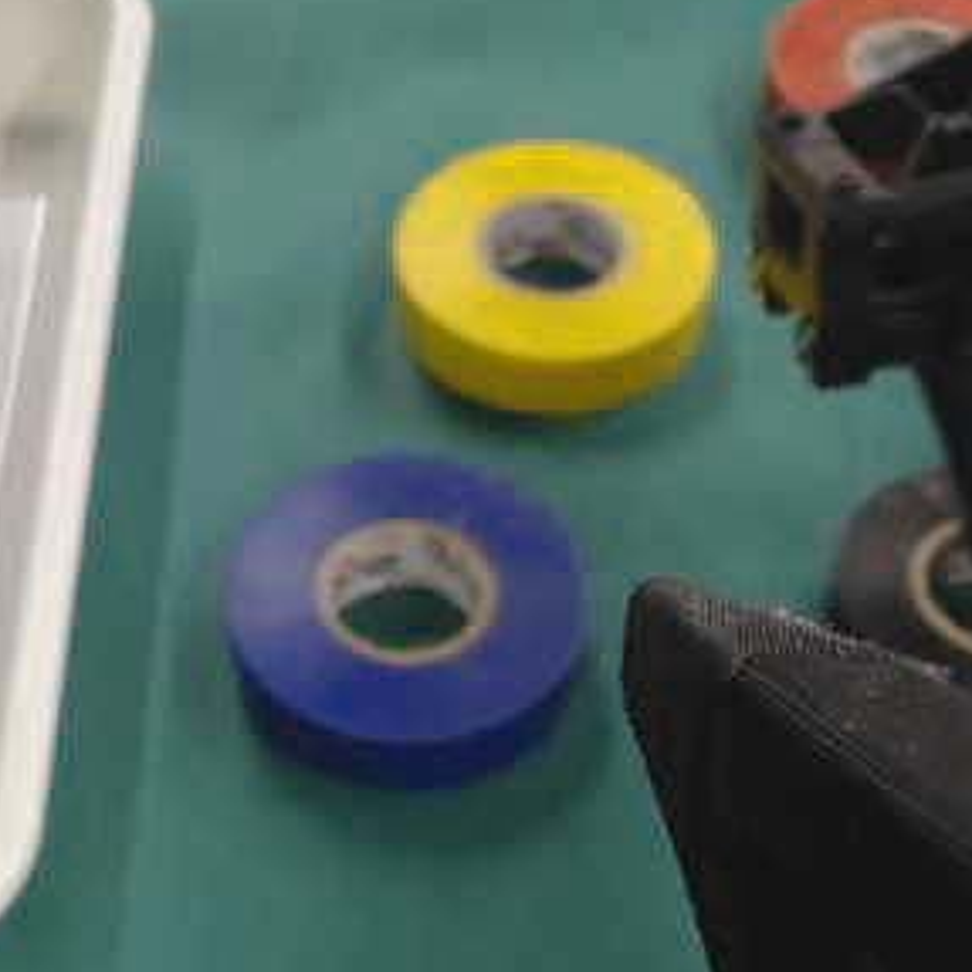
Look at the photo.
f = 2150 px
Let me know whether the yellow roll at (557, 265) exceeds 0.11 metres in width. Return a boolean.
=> False
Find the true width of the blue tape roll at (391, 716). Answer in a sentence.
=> The true width of the blue tape roll at (391, 716) is 0.07 metres.
